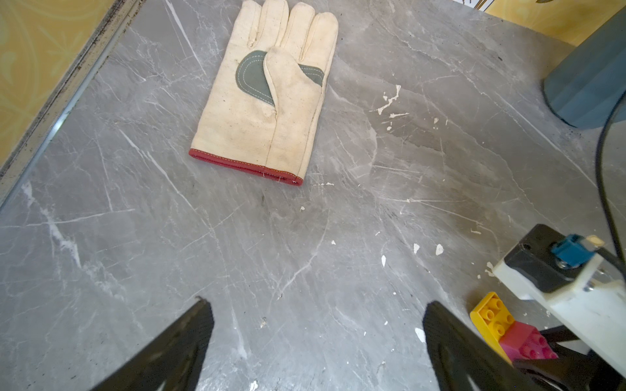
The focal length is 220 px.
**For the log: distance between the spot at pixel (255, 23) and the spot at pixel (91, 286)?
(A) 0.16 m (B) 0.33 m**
(B)

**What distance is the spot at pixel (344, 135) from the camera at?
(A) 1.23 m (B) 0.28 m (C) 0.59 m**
(B)

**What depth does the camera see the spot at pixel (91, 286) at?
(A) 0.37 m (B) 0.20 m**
(B)

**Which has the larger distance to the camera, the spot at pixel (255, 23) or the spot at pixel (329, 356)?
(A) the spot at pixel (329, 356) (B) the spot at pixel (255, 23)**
(B)

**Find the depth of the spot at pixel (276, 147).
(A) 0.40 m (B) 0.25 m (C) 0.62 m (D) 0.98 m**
(B)

